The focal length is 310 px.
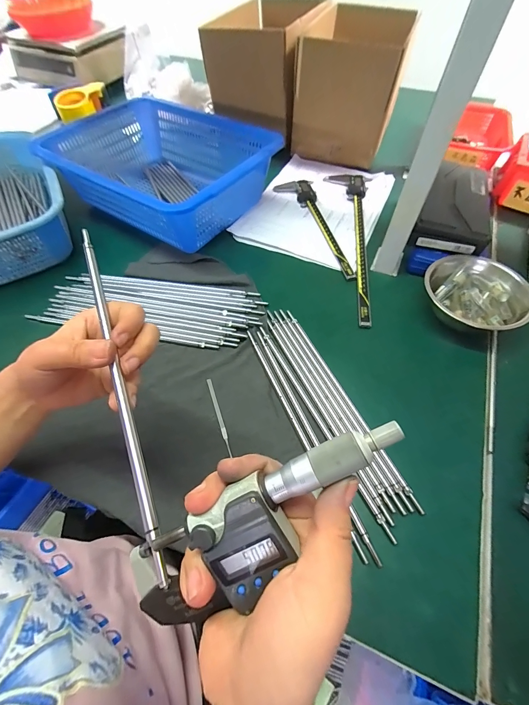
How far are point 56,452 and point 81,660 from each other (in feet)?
0.671

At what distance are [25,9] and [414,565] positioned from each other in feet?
3.833

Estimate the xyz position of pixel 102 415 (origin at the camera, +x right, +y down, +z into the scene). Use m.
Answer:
(-0.186, 0.072, 0.356)

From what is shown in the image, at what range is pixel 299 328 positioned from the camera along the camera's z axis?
428 millimetres

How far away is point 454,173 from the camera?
49.6 centimetres

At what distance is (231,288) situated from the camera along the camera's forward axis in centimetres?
46.6

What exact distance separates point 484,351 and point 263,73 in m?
0.668

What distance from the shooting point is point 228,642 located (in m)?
0.144

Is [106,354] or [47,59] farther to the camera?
[47,59]

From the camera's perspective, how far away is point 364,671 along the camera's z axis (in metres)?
0.617

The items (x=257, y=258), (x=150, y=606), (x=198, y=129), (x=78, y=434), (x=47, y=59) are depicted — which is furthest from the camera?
(x=47, y=59)

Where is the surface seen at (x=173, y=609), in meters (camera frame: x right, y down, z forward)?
(-0.048, 0.136, 0.164)

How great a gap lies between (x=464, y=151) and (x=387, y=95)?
0.192 m

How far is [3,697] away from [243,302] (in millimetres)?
393

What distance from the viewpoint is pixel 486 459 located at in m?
0.329

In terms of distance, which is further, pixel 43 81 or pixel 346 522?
pixel 43 81

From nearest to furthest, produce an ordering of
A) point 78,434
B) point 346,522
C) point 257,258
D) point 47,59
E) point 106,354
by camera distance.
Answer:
point 346,522 < point 106,354 < point 78,434 < point 257,258 < point 47,59

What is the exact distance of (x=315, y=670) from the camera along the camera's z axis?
0.119 m

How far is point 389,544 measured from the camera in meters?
0.286

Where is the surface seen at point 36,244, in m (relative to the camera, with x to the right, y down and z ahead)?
(-0.326, -0.155, 0.444)

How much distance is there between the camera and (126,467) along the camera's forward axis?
32.5 cm

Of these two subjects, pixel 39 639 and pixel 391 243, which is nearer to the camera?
pixel 39 639

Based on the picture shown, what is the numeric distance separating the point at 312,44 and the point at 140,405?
0.630m
